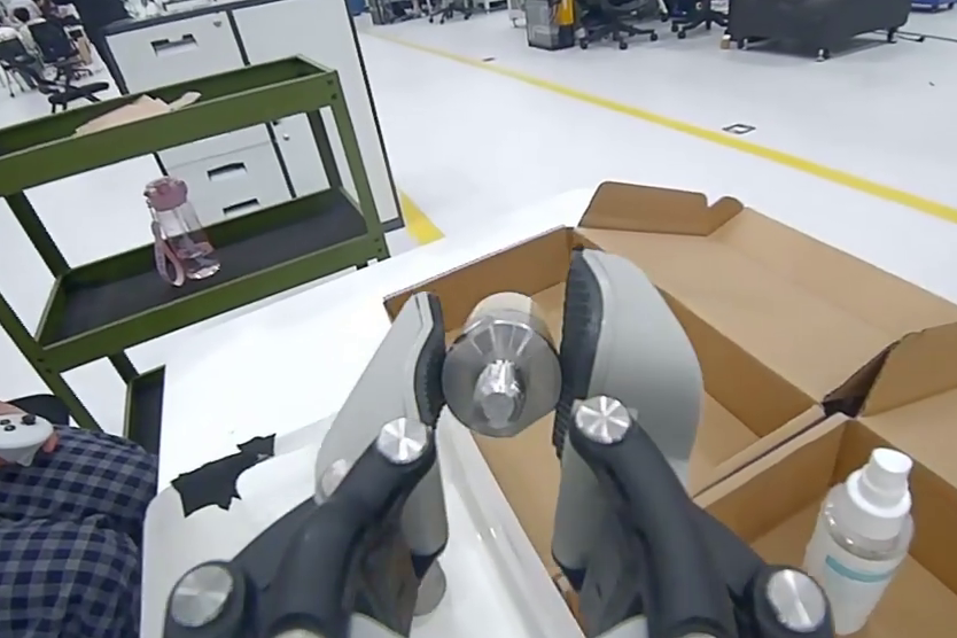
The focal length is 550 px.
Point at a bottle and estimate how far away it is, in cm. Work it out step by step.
Pixel: (861, 542)
Edges: (816, 524), (906, 557)
Apparent span = sqrt((906 - 816)^2 + (557 - 524)^2) = 96 px
True span: about 4.2 cm
Distance from the camera = focal length * true span / apparent span = 550 * 4.2 / 96 = 24.1 cm
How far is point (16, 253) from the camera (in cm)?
259.7
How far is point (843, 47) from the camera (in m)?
3.656
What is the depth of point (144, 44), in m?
1.750
